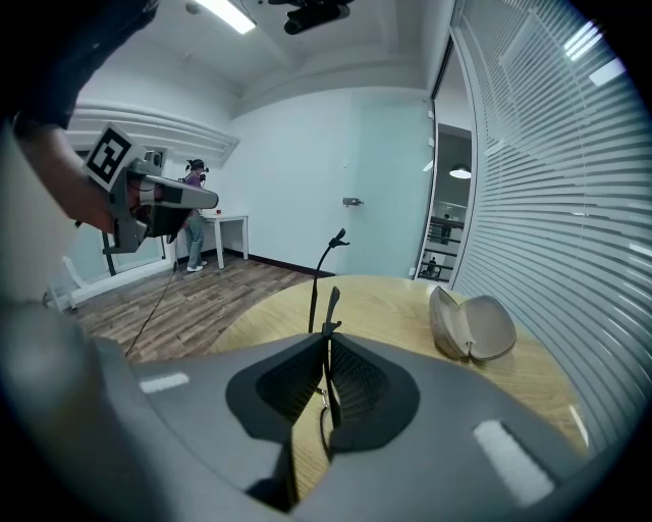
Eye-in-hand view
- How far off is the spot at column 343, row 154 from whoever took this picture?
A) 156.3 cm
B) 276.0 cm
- A)
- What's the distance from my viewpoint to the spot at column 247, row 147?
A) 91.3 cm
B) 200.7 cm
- B)
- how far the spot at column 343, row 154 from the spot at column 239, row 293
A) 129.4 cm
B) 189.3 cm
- B)
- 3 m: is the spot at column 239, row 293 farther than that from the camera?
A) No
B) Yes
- A)
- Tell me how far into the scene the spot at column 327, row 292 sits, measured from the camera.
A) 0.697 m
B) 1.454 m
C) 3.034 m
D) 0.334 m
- D)
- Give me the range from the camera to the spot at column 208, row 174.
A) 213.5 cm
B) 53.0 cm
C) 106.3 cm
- A)
